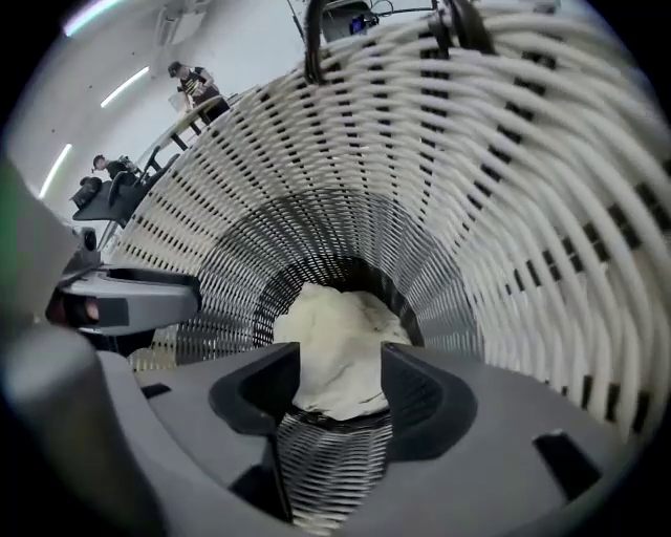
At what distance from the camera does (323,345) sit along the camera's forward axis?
31.1 centimetres

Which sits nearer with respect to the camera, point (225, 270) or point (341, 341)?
point (225, 270)

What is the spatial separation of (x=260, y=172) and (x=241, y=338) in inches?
11.75

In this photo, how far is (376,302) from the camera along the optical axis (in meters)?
0.359

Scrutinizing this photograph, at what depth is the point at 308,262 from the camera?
33.2cm

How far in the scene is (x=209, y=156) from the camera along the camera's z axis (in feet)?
0.445

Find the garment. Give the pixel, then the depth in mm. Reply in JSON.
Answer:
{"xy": [342, 320], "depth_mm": 348}

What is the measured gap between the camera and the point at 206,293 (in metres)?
0.224

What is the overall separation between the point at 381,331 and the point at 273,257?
0.889ft

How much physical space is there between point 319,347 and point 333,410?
12.6cm

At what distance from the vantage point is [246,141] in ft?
0.436

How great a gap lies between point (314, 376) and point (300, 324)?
11.4 centimetres

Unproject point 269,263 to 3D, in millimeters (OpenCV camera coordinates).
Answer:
(-145, -10, 310)

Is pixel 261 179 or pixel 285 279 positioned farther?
pixel 285 279

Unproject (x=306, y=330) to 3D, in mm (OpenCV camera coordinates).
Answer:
(-75, 139, 334)

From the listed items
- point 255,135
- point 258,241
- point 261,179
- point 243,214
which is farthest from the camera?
point 258,241

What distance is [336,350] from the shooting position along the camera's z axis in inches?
11.83

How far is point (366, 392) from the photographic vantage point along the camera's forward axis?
238mm
